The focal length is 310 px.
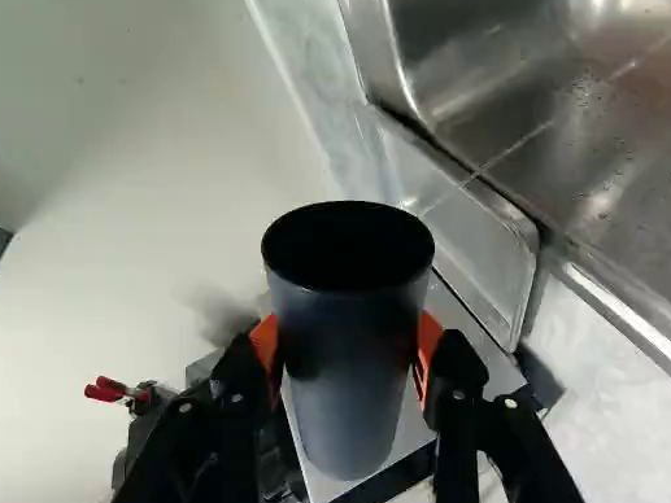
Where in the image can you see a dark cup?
(348, 384)

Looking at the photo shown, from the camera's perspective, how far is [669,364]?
0.178m

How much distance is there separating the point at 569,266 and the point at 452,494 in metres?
0.207

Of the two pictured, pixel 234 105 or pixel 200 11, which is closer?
pixel 200 11

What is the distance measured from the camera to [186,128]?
1.415ft

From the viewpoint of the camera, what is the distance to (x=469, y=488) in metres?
0.088

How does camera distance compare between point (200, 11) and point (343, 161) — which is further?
point (343, 161)

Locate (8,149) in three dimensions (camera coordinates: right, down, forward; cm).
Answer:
(-38.8, -12.1, 37.6)

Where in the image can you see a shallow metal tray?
[489,246]

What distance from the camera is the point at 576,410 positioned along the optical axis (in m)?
0.336

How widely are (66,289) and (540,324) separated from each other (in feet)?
2.246

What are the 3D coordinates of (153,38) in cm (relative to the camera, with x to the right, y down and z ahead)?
(-20.4, -24.0, 36.3)

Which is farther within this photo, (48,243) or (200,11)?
(48,243)

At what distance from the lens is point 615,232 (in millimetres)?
205

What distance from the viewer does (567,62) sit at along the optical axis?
0.964 feet

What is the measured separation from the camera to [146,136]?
42.1 cm

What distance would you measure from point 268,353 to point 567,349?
0.299 metres

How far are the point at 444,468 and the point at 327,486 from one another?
330mm

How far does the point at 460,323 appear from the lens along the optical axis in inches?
16.29
